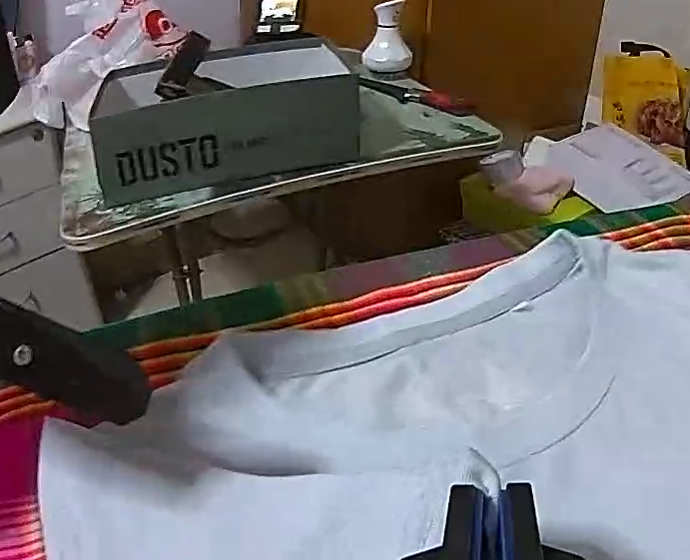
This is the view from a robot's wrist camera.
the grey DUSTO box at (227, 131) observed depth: 0.674 metres
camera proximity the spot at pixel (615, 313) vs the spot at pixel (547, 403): The spot at pixel (547, 403)
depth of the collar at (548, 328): 0.276 metres
